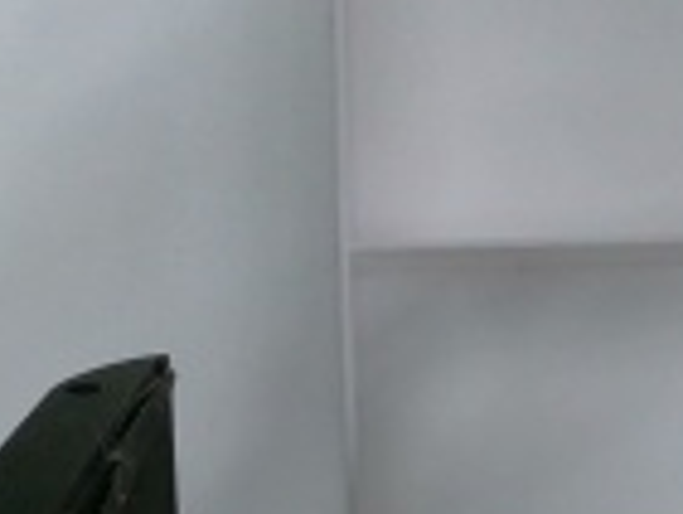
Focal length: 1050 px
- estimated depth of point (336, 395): 0.16 meters
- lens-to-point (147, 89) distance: 0.17 meters
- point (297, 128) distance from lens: 0.17 meters
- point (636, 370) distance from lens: 0.16 meters
